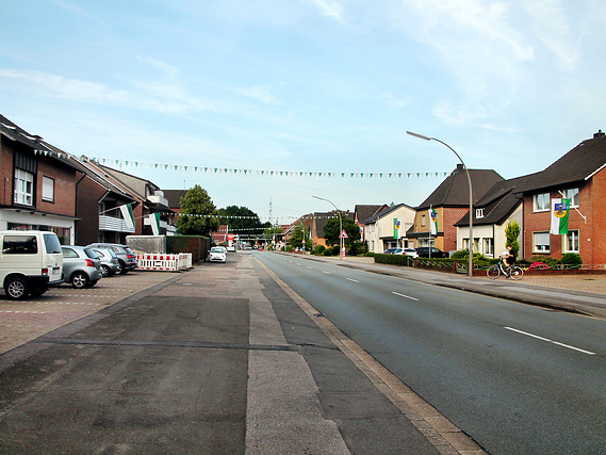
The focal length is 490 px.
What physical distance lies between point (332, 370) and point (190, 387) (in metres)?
2.10

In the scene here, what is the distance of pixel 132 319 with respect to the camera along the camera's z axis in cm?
1041

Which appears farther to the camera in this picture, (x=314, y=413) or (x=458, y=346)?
(x=458, y=346)

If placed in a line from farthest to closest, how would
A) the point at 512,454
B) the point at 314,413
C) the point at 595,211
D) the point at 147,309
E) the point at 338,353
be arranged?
the point at 595,211 → the point at 147,309 → the point at 338,353 → the point at 314,413 → the point at 512,454

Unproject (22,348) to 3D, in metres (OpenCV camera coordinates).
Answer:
(-4.09, 1.78, 7.20)

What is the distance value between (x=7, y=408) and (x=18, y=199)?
75.1 ft

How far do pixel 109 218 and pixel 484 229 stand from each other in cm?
3340

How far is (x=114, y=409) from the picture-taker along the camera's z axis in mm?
4819

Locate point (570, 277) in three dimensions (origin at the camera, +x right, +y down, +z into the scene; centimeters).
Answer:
(1461, 274, 2662)

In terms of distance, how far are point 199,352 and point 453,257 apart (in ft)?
123

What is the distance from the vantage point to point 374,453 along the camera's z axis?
4.01 metres

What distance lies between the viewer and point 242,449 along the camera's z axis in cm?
400

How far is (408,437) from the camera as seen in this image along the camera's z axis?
4389mm

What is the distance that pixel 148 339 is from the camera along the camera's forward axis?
8323mm

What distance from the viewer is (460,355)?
7.68 meters

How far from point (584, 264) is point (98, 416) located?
3175 cm

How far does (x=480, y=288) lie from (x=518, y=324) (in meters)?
9.27

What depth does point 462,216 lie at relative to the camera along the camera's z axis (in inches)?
2060

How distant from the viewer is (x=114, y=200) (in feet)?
144

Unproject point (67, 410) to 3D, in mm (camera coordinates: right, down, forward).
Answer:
(-2258, 1759, 4722)

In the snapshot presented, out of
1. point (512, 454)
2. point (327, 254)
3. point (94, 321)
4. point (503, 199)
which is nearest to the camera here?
point (512, 454)

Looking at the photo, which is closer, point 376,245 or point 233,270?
point 233,270

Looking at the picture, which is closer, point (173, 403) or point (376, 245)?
point (173, 403)
